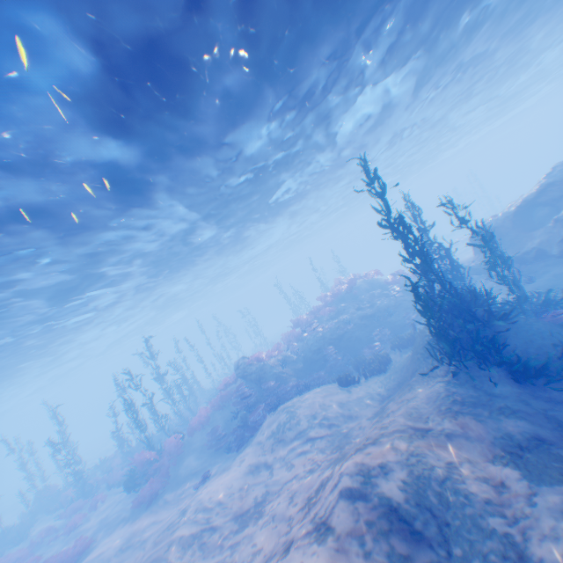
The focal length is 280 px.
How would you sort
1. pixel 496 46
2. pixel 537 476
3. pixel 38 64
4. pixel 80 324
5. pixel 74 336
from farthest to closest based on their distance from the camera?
pixel 74 336 > pixel 80 324 > pixel 496 46 > pixel 38 64 > pixel 537 476

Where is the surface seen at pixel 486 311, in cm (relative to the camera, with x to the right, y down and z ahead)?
(638, 94, 875)

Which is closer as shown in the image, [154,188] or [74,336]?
[154,188]

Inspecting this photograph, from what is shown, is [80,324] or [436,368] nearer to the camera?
[436,368]

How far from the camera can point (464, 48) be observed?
15.4 metres

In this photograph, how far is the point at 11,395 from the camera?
137 ft

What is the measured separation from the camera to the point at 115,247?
15258mm

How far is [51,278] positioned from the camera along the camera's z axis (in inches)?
576

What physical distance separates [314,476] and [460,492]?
449cm

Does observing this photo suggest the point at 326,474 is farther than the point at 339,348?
No

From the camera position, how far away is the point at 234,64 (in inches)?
329

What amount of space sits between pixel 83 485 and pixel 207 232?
20.6m

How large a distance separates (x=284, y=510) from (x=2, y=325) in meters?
19.7

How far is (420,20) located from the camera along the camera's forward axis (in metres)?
11.1

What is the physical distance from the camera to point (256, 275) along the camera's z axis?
69.0 m

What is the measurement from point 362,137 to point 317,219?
20.9 meters

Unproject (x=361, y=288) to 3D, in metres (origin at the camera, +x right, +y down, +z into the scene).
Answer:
(6.51, 0.53, 22.77)

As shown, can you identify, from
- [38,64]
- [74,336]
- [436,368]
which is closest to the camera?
[38,64]

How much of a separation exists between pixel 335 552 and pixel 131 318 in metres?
37.6

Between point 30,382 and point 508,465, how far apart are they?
5365 centimetres

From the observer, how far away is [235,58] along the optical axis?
26.8 ft

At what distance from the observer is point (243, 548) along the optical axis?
22.5 feet

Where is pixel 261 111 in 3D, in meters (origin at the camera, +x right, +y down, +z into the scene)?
(-0.78, -6.69, 11.06)
